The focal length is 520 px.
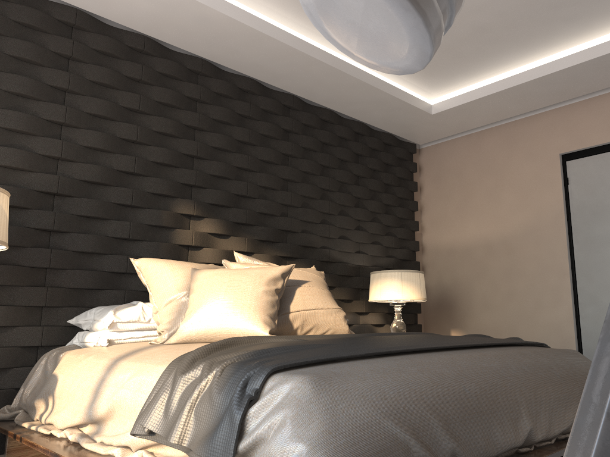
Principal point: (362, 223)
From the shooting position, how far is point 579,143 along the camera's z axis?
4292 mm

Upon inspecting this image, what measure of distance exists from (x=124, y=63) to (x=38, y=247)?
122 cm

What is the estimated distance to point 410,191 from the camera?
5.16m

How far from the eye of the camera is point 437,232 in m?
5.17

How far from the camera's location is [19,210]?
2687mm

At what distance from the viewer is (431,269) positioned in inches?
203

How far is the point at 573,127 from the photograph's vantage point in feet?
14.3

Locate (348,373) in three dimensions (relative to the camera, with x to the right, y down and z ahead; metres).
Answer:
(-0.04, 0.41, 1.42)

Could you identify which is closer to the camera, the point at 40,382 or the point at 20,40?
the point at 40,382

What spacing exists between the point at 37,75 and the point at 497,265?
3.67 m

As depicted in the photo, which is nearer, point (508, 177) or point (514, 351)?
point (514, 351)

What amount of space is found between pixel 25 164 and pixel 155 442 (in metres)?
1.84

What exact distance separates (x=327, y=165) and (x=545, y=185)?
185 cm

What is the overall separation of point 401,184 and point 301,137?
1.29 metres

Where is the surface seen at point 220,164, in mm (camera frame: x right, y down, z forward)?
(-967, -401, 3571)

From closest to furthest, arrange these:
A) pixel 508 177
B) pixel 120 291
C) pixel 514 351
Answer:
pixel 514 351, pixel 120 291, pixel 508 177

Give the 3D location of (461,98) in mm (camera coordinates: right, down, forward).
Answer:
(829, -1047, 4391)

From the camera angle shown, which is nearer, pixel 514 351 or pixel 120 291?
pixel 514 351

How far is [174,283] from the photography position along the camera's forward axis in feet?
8.48

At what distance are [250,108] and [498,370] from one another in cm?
275

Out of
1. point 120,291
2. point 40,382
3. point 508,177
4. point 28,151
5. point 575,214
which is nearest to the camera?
point 40,382

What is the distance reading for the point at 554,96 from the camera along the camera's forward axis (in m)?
4.25

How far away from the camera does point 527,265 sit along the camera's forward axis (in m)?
4.47
